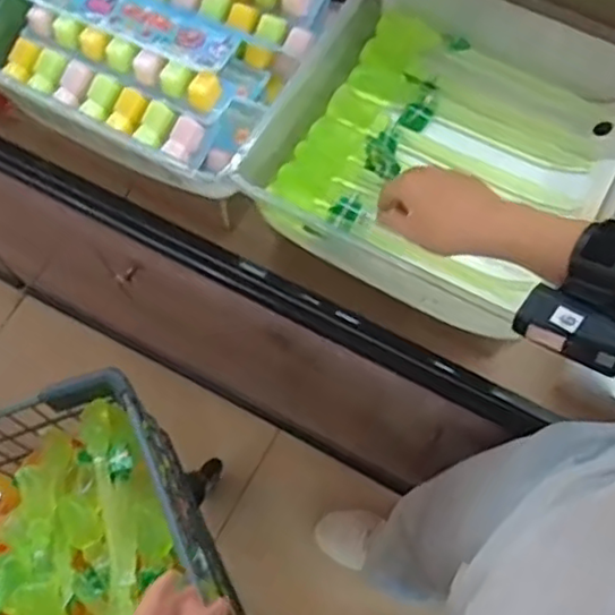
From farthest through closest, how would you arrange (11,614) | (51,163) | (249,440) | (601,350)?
(249,440)
(51,163)
(11,614)
(601,350)

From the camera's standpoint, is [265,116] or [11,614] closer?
[11,614]

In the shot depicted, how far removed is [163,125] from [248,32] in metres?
0.118

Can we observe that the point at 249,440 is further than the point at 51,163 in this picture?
Yes

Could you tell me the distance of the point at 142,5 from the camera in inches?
26.94

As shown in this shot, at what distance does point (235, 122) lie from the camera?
2.188 feet

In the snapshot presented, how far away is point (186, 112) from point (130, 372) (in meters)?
0.758

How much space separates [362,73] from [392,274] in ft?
0.703

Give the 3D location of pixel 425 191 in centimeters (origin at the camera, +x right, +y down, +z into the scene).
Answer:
(9.0, -8.8, 55.6)

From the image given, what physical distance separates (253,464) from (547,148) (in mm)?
813

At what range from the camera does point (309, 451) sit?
1.321 m

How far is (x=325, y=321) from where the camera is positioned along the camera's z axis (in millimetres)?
701

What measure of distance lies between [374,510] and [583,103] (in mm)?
831

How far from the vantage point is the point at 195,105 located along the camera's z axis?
663 millimetres

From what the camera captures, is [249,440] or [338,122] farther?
[249,440]

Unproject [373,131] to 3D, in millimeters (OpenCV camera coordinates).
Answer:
(63, -167, 698)

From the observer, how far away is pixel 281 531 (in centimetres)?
127.2

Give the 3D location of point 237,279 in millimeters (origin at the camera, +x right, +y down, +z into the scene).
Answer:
(-71, -28, 726)

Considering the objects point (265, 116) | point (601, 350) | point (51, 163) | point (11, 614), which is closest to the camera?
point (601, 350)

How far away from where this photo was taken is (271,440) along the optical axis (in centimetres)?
131.4

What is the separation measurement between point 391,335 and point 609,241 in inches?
10.10

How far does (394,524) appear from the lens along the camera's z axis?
0.942 m

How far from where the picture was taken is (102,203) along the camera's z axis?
29.64 inches
